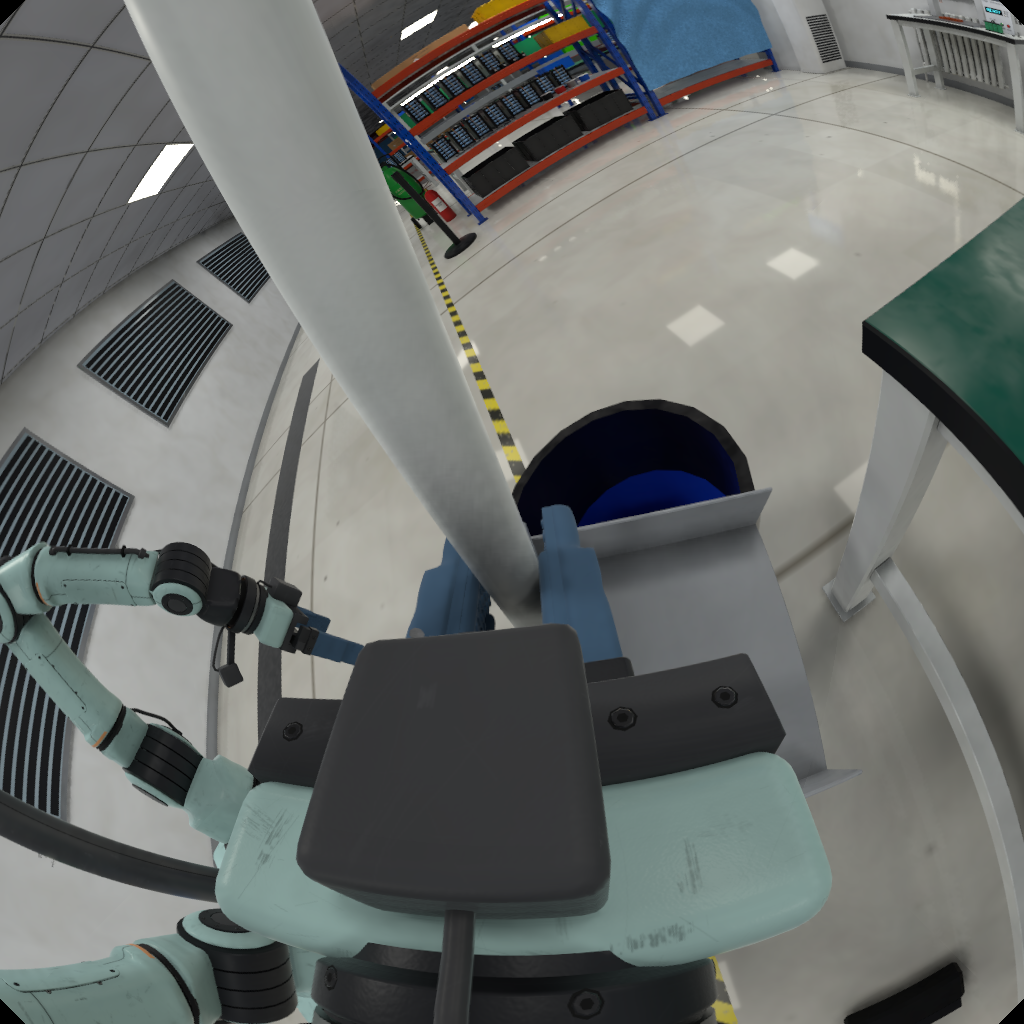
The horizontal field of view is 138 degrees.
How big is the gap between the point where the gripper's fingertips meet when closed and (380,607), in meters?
1.607

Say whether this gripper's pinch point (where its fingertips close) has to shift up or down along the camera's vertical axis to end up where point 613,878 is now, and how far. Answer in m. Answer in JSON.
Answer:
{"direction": "down", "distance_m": 0.034}

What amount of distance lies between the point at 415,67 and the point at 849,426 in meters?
3.921

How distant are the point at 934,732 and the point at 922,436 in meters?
0.772

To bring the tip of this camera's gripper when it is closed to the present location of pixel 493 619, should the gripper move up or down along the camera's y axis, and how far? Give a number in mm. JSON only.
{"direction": "down", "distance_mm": 24}

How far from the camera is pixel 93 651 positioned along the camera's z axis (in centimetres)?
159.2

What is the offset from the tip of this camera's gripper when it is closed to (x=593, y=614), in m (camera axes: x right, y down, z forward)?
(0.018, 0.012, -0.060)

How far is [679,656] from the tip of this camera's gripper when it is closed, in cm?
28.2

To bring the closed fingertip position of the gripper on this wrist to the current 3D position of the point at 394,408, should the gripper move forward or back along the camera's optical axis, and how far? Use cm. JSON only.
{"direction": "back", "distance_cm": 10.1}

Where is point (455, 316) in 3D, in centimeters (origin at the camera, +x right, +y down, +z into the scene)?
(-35.6, -123.3, 247.8)

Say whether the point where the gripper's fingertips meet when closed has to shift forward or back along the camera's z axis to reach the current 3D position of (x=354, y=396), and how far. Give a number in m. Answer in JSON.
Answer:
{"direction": "back", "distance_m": 0.101}

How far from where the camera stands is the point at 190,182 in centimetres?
263.6

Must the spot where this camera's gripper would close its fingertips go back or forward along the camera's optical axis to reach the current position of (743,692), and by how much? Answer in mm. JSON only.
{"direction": "back", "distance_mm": 98}

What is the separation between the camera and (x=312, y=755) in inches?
2.44

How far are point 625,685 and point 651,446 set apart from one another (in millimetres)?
718

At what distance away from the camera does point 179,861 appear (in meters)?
0.274

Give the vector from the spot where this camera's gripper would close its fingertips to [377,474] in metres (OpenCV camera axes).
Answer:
(-0.691, -0.204, 1.947)

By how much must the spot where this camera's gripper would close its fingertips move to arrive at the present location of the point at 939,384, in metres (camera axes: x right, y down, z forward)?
(0.311, -0.105, 0.030)

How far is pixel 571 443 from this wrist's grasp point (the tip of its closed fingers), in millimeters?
601

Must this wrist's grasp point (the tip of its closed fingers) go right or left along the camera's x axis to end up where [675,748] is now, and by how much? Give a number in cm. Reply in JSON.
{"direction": "right", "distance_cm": 2.4}
